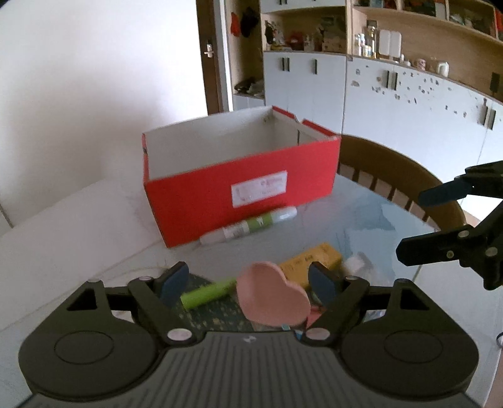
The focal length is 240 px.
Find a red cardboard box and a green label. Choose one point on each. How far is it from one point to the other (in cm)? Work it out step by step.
Red cardboard box: pixel (213, 172), depth ≈ 25.3 cm
Green label: pixel (257, 222), depth ≈ 30.7 cm
Gap in the image plane ≈ 7.7 cm
Depth gap = 30.7 - 25.3 = 5.4 cm
Distance = sqrt(gap in the image plane^2 + depth gap^2) = sqrt(7.7^2 + 5.4^2) = 9.4 cm
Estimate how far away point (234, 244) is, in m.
0.300
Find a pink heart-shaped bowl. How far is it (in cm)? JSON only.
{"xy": [269, 299], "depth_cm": 20.3}
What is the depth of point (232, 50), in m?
2.382
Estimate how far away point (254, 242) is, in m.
0.300
